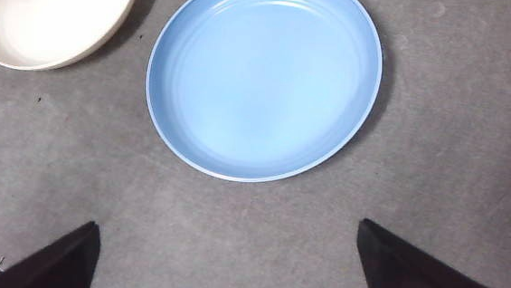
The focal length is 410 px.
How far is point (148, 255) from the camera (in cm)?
33.6
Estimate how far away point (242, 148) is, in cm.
34.3
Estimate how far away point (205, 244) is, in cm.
32.9
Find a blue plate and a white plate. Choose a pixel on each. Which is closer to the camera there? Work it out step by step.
Blue plate: pixel (264, 72), depth ≈ 36.2 cm
White plate: pixel (39, 21), depth ≈ 44.1 cm
Compare the depths: 36.2 < 44.1
Closer: blue plate
